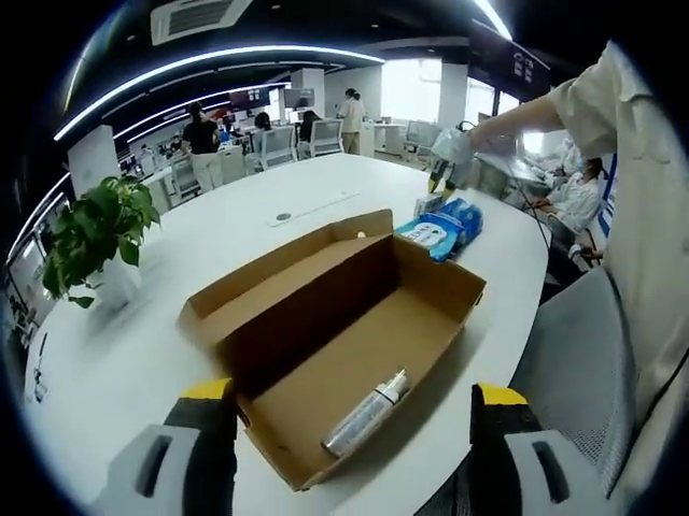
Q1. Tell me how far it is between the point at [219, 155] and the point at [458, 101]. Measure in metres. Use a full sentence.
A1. The direct distance between the point at [219, 155] and the point at [458, 101] works out to 4.20 m.

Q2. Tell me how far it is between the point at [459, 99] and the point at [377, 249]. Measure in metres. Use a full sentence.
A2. The direct distance between the point at [459, 99] and the point at [377, 249] works out to 4.77 m.

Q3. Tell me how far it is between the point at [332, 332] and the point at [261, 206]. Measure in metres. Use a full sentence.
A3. The direct distance between the point at [332, 332] and the point at [261, 206] works out to 0.51 m.

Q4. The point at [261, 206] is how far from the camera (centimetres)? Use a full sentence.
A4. The estimated depth of the point at [261, 206] from the camera is 63 cm.

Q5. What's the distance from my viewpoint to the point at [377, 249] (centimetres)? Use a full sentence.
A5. In camera coordinates, the point at [377, 249] has a depth of 31 cm.

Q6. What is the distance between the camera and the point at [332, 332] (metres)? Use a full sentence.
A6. The point at [332, 332] sits 0.30 m from the camera.

